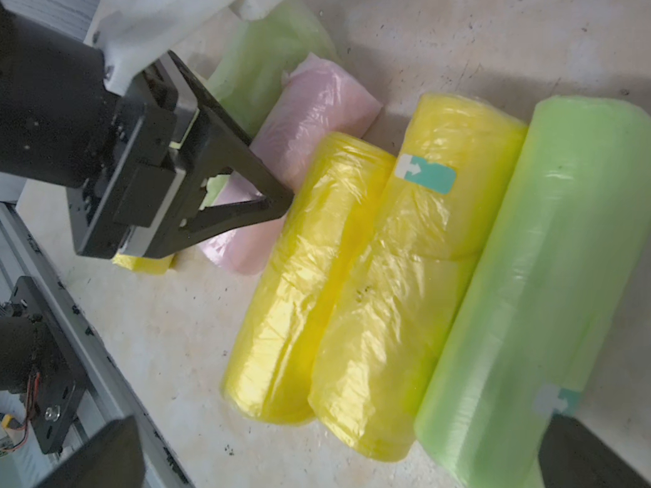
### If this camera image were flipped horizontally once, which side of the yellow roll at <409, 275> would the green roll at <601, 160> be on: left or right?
Left.

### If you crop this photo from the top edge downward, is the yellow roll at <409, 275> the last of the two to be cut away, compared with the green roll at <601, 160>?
Yes.

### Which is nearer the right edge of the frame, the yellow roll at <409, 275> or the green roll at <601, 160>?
The green roll.

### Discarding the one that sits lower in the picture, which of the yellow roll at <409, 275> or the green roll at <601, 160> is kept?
The green roll.

